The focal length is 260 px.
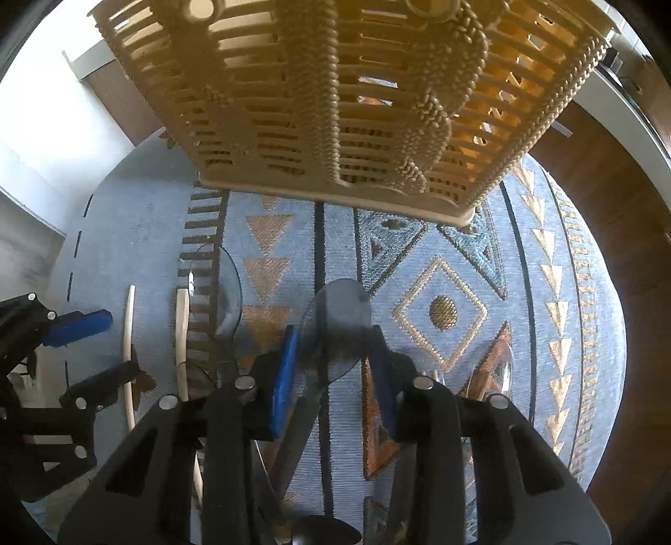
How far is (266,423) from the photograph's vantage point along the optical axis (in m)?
0.06

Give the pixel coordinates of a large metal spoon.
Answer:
(336,323)
